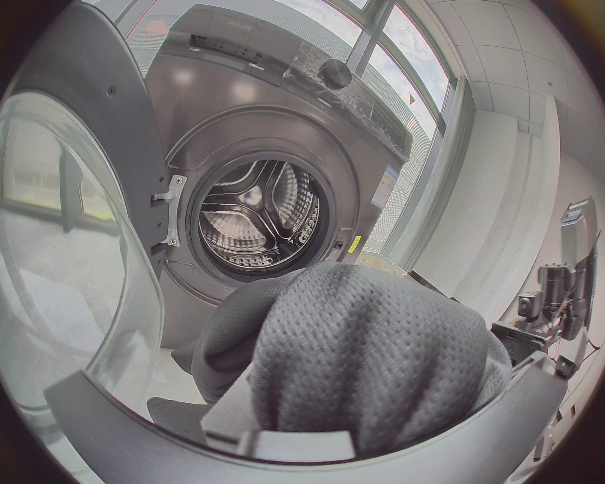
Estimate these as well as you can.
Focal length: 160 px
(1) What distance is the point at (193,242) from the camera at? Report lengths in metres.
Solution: Around 0.273 m.
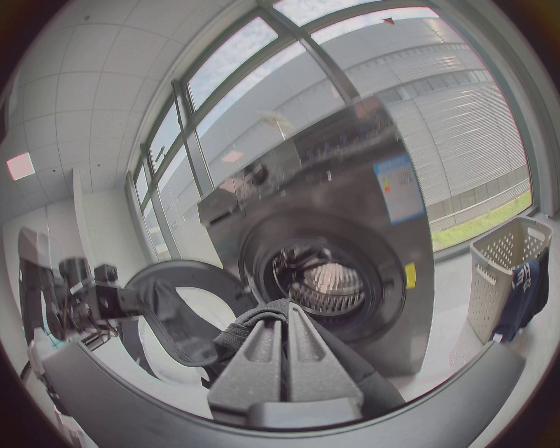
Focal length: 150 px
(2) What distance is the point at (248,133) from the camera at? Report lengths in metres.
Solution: Around 1.172 m.
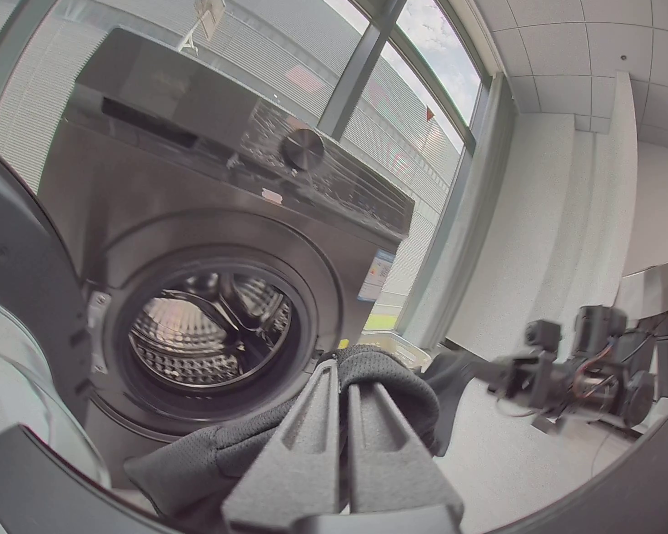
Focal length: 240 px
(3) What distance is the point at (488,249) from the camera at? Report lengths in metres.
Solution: Around 2.119 m.
